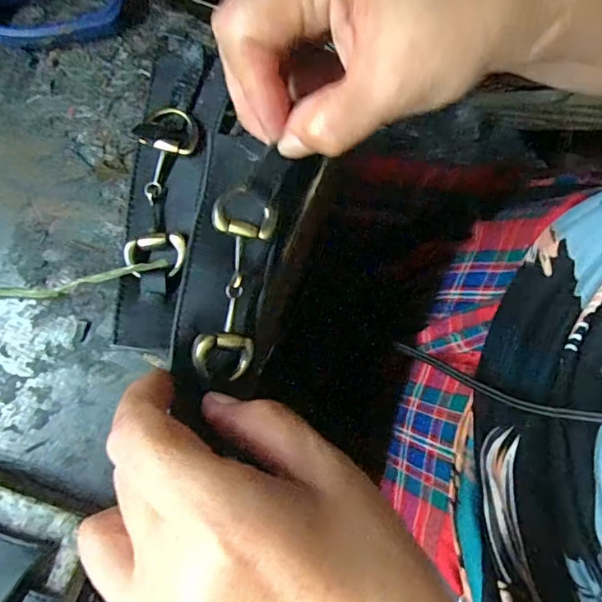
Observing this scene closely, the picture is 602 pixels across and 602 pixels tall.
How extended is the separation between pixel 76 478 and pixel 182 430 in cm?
8.2

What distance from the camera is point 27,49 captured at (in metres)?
0.24

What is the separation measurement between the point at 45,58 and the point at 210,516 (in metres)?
0.22

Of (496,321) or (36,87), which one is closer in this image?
(36,87)

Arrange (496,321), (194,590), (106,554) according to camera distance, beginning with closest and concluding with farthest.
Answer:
1. (194,590)
2. (106,554)
3. (496,321)

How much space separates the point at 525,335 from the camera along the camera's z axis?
24.8 cm

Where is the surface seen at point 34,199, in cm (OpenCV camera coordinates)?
(-11.7, -4.5, 22.9)

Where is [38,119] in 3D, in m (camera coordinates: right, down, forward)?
(-0.118, -0.082, 0.235)

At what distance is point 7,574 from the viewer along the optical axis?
0.590 feet

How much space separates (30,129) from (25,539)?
0.558 feet

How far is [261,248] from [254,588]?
128 millimetres

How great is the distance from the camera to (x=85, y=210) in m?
0.23

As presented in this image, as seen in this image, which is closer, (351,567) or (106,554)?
(351,567)

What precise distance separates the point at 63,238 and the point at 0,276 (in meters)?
0.03

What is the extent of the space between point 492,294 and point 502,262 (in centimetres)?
2.2

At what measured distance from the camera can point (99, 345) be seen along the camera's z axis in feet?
0.71

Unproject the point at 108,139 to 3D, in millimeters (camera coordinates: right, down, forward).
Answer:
(-86, -72, 232)

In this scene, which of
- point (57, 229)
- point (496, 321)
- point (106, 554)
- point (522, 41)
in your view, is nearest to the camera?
point (106, 554)

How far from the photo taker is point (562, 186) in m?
0.39

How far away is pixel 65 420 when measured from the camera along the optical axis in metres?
0.21

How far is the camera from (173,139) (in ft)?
0.73

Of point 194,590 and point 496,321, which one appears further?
point 496,321

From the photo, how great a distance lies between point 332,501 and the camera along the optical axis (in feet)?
0.50
